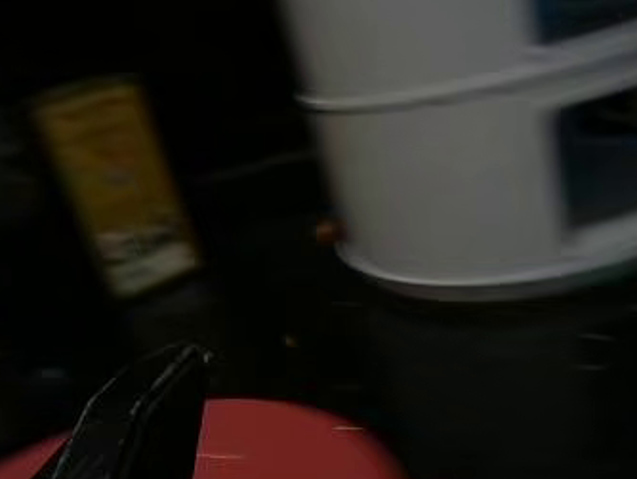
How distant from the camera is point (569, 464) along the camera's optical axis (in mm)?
250

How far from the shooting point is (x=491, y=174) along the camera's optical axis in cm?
36.6

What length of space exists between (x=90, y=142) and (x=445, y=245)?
0.261 meters

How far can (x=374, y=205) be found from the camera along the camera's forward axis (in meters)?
0.414

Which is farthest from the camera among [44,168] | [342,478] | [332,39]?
[44,168]

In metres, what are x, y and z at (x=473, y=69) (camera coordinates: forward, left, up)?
(0.350, -0.070, 0.076)

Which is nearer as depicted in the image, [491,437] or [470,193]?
[491,437]

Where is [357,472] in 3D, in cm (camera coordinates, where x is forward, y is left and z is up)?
(24.7, -1.3, -7.5)

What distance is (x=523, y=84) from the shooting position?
1.137 ft

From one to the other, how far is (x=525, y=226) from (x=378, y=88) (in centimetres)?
9.7

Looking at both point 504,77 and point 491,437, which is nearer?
point 491,437

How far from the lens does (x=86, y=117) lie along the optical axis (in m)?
0.524

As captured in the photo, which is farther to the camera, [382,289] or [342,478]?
[382,289]

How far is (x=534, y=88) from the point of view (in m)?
0.347

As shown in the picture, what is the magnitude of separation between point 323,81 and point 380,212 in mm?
74

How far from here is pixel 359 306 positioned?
1.403 ft

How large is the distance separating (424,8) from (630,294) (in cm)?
16.1

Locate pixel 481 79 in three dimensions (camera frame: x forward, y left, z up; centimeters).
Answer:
(34.9, -7.3, 7.2)

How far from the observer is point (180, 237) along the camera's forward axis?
56.4 cm

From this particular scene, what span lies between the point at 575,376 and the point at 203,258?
1.115 ft

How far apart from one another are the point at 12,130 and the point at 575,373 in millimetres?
363

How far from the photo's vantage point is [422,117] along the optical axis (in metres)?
0.370

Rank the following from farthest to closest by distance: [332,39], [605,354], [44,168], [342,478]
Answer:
[44,168]
[332,39]
[605,354]
[342,478]
